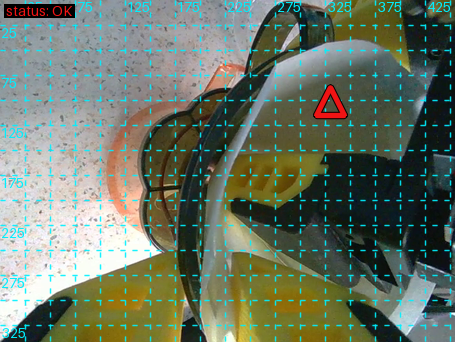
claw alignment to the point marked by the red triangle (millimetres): 41 to the right; 42 up
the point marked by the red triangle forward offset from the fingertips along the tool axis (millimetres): 33
